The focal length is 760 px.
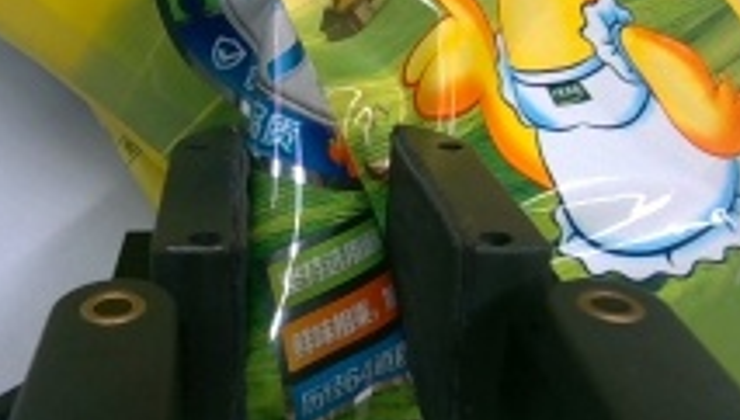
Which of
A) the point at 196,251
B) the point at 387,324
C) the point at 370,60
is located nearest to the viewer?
the point at 196,251

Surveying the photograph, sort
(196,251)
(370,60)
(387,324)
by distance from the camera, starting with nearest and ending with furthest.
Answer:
(196,251) → (387,324) → (370,60)

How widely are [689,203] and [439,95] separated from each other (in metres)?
0.042

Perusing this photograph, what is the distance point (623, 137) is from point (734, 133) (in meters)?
0.022

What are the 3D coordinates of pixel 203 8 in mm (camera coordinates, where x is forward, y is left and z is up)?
(88, 20, 24)

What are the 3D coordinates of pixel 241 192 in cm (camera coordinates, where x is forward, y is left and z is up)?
(8.4, 1.5, 0.2)

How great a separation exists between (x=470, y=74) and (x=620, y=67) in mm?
30

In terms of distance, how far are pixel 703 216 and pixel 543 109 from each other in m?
0.029

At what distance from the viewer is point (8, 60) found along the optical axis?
0.409 feet

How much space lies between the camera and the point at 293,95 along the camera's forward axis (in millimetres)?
90

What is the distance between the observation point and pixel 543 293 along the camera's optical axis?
7.7cm

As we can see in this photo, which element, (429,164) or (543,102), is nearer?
(429,164)

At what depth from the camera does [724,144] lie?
0.432 ft

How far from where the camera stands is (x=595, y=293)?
0.253ft

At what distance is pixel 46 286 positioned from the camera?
112 mm

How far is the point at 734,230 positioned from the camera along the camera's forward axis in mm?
123

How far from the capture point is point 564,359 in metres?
0.069

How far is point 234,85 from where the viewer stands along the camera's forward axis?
9.2 cm

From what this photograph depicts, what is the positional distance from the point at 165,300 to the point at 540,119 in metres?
0.072

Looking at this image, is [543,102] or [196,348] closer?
[196,348]

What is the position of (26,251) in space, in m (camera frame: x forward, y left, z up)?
(0.113, 0.054, -0.007)

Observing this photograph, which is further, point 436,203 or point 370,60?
point 370,60

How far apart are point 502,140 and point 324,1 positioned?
1.36 inches
